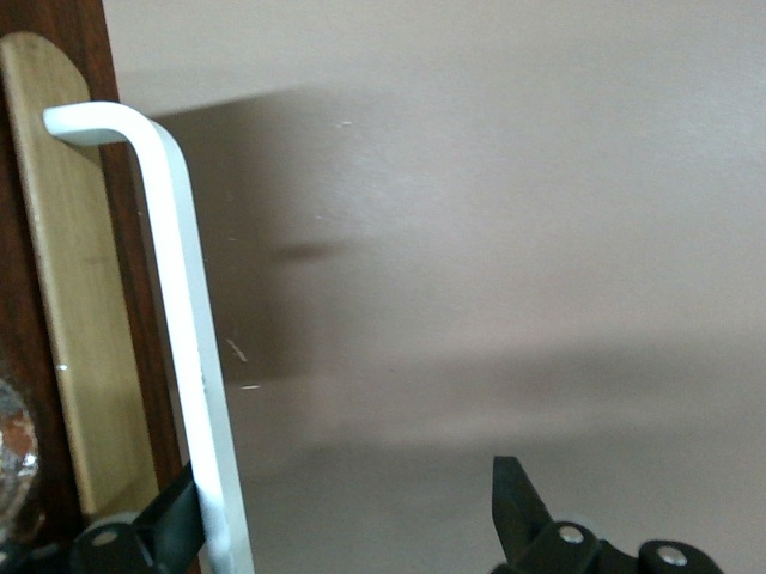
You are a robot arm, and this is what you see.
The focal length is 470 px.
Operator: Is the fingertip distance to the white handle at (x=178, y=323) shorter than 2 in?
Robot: no
